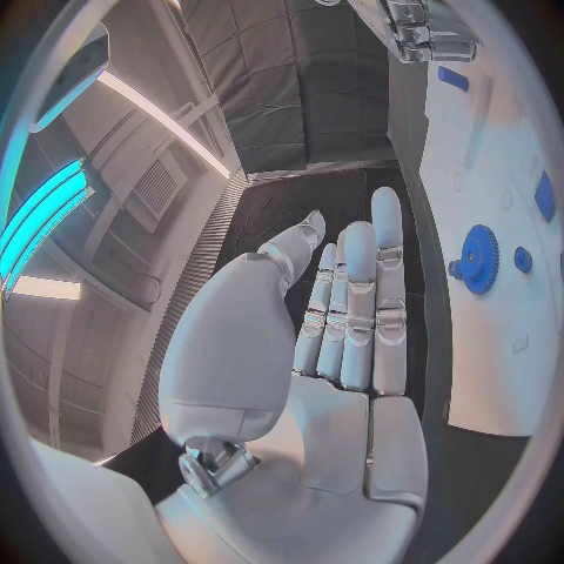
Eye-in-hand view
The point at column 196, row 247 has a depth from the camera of 1897 mm.
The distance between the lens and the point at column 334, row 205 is 1095 mm.
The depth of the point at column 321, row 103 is 857 mm.
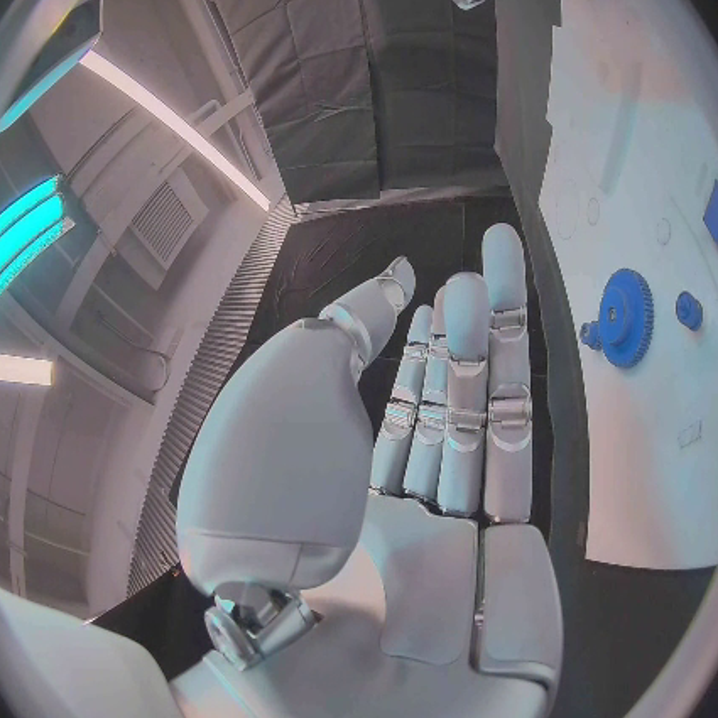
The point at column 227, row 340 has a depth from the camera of 1658 mm.
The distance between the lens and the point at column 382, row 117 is 948 mm.
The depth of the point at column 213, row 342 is 1722 mm.
